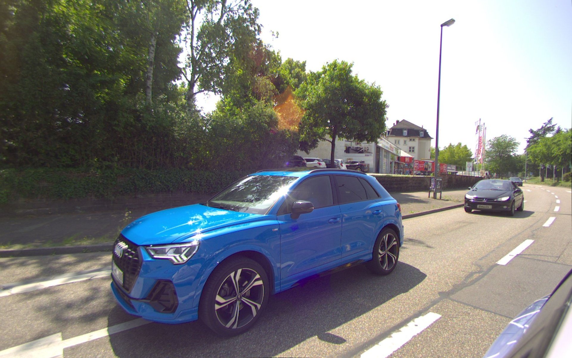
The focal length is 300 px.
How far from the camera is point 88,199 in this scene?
31.1 ft

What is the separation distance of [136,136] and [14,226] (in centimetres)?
431

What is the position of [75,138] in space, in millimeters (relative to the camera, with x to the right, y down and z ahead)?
(-6472, -1116, 9257)

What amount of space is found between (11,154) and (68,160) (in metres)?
1.61

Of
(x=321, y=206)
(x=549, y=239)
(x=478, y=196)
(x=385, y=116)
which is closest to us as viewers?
(x=321, y=206)

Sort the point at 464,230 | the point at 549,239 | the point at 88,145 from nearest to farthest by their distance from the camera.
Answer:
the point at 549,239, the point at 464,230, the point at 88,145

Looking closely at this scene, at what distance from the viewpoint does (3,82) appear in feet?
26.3

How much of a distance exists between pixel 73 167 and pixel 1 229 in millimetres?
3103

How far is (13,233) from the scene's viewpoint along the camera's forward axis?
6.49 meters

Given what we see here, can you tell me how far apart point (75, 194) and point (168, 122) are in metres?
3.59

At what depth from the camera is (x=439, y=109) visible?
17.4 m

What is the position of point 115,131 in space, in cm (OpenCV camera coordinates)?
(-584, -147, 1034)

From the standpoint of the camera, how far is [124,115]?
9.64 meters

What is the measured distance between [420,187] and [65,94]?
23.1 meters

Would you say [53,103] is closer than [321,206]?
No

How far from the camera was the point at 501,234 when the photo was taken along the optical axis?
24.6 feet

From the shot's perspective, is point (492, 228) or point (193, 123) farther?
point (193, 123)

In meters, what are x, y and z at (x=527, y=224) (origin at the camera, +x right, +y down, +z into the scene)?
(7.50, 1.45, 9.04)

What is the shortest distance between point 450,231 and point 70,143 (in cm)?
1125

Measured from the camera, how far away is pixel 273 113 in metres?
14.0

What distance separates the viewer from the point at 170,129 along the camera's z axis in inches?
430

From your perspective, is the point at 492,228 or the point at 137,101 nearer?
the point at 492,228

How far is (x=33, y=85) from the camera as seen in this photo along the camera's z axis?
305 inches
